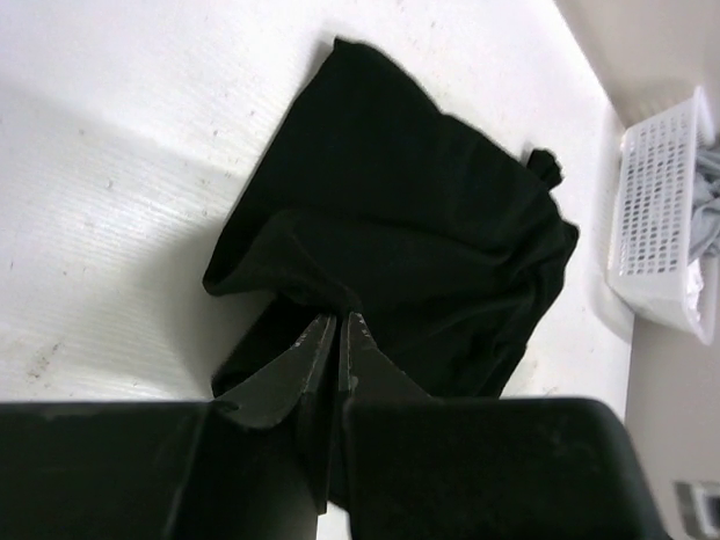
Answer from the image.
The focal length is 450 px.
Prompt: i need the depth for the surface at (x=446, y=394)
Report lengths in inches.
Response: I'd estimate 15.5 in.

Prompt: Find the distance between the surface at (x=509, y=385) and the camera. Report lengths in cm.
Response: Depth: 47.6 cm.

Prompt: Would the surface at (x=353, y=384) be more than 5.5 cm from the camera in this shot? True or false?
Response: true

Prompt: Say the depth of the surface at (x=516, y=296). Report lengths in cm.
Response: It's about 44.0 cm away.

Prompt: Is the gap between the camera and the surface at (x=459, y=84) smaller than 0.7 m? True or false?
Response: true

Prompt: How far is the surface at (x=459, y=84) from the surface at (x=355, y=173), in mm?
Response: Just about 174 mm.

